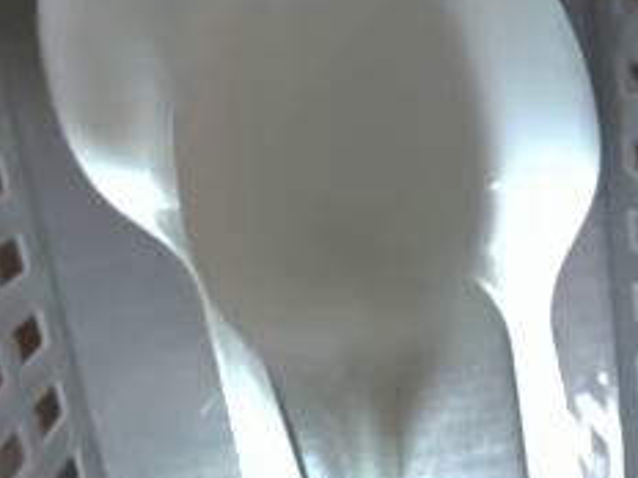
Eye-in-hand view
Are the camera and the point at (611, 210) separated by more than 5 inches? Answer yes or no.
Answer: Yes
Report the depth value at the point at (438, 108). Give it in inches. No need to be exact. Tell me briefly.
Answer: 6 inches or so.
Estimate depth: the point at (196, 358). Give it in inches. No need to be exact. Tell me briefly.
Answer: The camera is 7 inches from the point at (196, 358).
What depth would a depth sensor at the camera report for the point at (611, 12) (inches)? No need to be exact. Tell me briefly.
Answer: 6 inches, roughly.
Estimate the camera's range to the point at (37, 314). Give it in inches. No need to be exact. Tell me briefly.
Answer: Maybe 6 inches.
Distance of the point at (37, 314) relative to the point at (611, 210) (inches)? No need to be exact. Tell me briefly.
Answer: It's about 4 inches.
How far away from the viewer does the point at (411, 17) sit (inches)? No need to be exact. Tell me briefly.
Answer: Maybe 6 inches.
